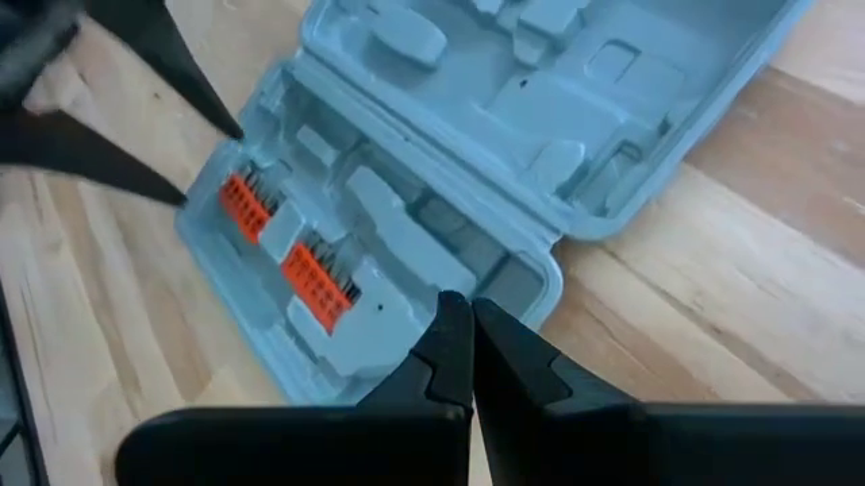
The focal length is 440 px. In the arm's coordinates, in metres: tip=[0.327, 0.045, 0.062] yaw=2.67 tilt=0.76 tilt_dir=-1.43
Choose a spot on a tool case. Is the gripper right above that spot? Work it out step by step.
Tool case: pixel (541, 123)
Spot straight below the gripper: (552, 331)
Offset right in the image ≈ 0.003 m
Offset up in the image ≈ 0.085 m
Image right, in the arm's axes = (cos(yaw), sin(yaw)) = (cos(2.67), sin(2.67)) = (-0.891, 0.454)
Image up, in the arm's axes = (-sin(yaw), cos(yaw)) = (-0.454, -0.891)
Move = offset right × image right + offset up × image up = 0.003 × (-0.891, 0.454) + 0.085 × (-0.454, -0.891) = (-0.041, -0.074) m
Target = tip + move = (0.327, 0.045) + (-0.041, -0.074) = (0.286, -0.029) m
Distance to move = √((-0.041)² + (-0.074)²) = 0.085 m
Lined up (within 0.02 m)? 0.085 ≥ 0.02, so no
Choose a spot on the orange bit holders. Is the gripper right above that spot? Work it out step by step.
Orange bit holders: pixel (318, 282)
Spot straight below the gripper: (552, 331)
Offset right in the image ≈ -0.103 m
Offset up in the image ≈ 0.022 m
Image right, in the arm's axes = (cos(yaw), sin(yaw)) = (cos(2.67), sin(2.67)) = (-0.891, 0.454)
Image up, in the arm's axes = (-sin(yaw), cos(yaw)) = (-0.454, -0.891)
Move = offset right × image right + offset up × image up = -0.103 × (-0.891, 0.454) + 0.022 × (-0.454, -0.891) = (0.082, -0.066) m
Target = tip + move = (0.327, 0.045) + (0.082, -0.066) = (0.409, -0.021) m
Distance to move = √(0.082² + (-0.066)²) = 0.105 m
Lined up (within 0.02 m)? 0.105 ≥ 0.02, so no
